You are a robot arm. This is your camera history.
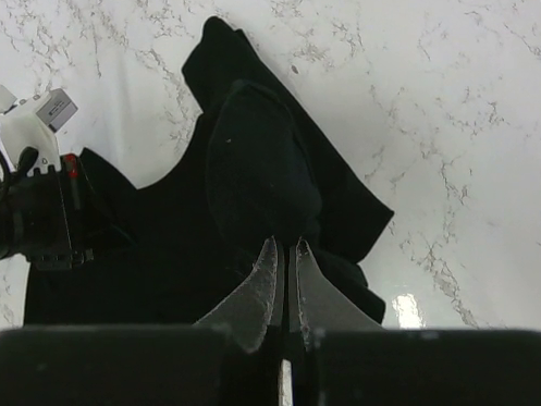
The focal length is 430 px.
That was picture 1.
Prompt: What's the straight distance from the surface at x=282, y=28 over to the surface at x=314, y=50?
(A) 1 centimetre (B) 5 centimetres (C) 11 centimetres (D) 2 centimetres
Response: B

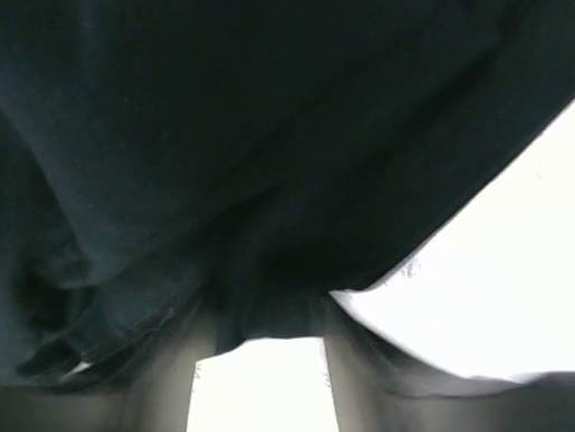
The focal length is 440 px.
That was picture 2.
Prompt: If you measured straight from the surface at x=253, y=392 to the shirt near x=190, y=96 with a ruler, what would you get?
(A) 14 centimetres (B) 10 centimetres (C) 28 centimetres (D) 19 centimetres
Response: A

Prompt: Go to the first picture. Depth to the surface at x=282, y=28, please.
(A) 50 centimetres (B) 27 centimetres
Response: A

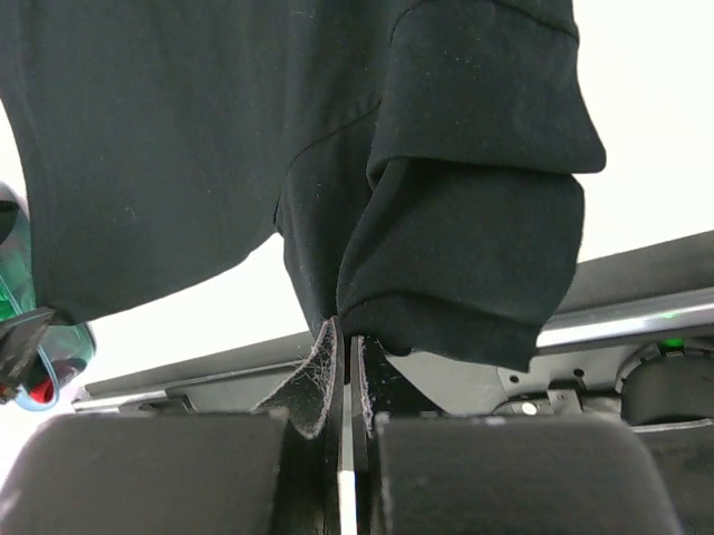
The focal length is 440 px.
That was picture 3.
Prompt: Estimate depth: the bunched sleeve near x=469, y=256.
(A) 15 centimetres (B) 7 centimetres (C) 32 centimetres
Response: A

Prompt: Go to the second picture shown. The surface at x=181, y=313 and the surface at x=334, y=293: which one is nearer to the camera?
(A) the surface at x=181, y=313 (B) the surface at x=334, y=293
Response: A

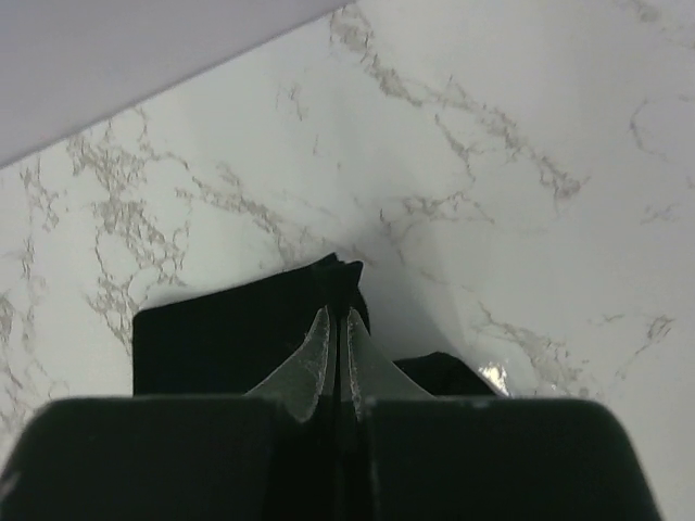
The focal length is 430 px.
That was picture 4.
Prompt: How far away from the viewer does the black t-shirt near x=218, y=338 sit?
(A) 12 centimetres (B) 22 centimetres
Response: B

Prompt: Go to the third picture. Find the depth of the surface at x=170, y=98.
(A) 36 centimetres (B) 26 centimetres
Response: A

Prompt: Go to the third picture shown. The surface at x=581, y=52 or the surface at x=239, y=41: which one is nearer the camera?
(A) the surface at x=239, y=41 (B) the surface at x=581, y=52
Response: B

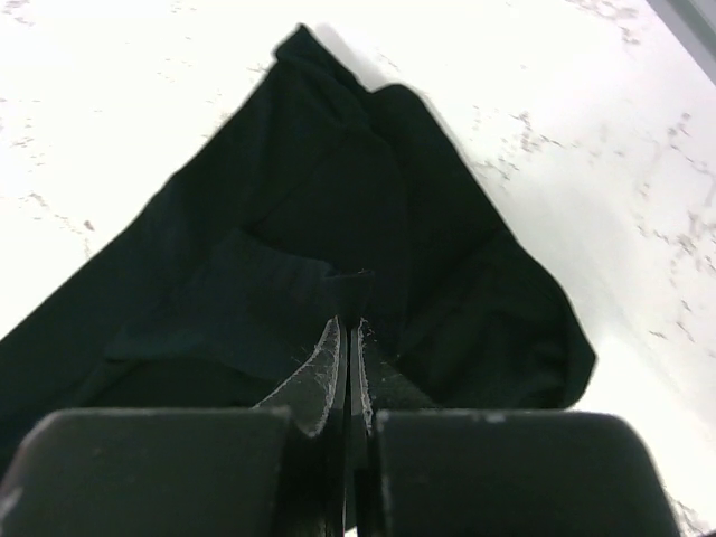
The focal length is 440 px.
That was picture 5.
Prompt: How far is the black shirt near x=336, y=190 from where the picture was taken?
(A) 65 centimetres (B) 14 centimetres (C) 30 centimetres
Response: C

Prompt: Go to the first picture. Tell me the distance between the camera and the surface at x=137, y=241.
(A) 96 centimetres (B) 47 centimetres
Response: B

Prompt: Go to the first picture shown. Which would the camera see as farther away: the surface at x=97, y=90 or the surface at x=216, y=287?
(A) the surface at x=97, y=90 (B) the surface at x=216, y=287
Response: A

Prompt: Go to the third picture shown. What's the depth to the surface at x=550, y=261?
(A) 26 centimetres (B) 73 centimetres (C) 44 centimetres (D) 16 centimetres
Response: D

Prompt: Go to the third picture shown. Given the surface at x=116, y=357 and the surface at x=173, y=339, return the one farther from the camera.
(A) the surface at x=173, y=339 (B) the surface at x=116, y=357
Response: B

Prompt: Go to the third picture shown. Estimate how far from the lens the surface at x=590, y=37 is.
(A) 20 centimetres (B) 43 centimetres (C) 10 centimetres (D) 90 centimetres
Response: A

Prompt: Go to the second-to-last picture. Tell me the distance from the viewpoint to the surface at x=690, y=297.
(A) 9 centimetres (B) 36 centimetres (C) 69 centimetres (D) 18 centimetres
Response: D

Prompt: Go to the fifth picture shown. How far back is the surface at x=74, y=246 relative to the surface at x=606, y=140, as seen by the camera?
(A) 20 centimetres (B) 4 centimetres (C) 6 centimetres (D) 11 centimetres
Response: D

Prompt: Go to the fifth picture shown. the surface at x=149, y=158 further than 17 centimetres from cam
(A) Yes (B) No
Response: A

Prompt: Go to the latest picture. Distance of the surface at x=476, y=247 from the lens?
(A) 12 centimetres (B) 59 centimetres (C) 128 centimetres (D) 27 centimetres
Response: D

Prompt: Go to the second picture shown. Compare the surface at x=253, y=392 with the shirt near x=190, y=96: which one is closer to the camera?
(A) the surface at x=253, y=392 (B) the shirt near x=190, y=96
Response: B

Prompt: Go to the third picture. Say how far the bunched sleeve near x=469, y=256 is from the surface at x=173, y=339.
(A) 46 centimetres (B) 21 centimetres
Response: A

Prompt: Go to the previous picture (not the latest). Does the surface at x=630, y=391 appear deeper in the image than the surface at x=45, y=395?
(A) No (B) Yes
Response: A

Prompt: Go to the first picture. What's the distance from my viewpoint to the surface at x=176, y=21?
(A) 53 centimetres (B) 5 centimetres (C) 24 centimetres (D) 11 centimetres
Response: A

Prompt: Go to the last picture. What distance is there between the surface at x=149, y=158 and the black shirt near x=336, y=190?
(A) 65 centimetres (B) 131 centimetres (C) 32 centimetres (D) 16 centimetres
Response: D

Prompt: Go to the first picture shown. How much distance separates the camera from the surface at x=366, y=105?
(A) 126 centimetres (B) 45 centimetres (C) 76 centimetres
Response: B

